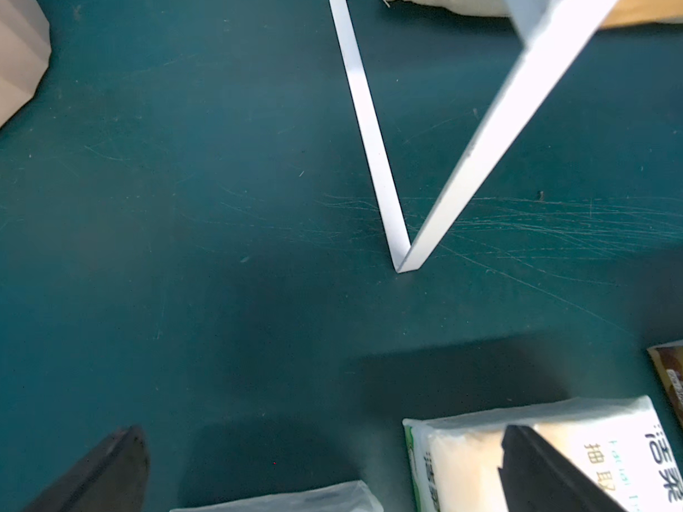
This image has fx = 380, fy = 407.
Measured along the approach axis, the fingertips are short of the white bag located at (x=342, y=505) by 0.02m.
The end effector points straight at the white bag located at (x=342, y=505) after shifting 0.01m to the right and 0.08m down.
